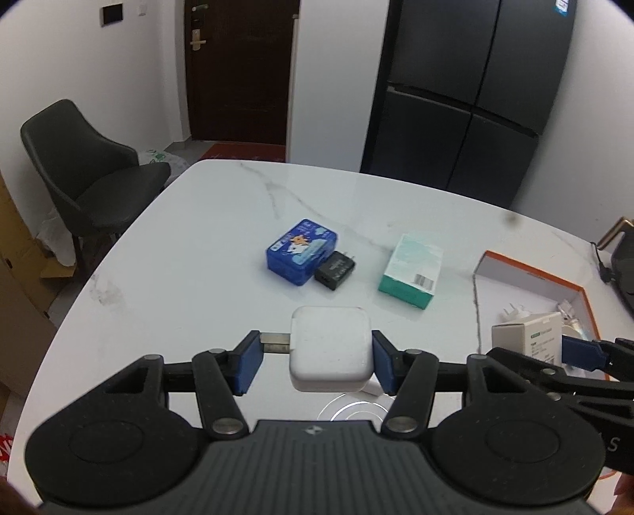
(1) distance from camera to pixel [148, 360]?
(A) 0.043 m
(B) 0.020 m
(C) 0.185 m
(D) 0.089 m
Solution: D
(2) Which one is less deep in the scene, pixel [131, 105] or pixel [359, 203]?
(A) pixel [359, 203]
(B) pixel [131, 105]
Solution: A
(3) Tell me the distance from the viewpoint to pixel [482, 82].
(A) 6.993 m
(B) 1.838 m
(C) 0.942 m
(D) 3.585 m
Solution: C
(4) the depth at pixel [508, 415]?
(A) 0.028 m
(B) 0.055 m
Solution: B
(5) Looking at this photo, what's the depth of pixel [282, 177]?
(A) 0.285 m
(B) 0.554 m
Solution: B
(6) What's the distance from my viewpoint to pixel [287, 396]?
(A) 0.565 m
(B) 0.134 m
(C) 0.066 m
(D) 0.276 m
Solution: D
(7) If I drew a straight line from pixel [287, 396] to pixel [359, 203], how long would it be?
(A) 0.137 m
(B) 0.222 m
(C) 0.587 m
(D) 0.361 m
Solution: D
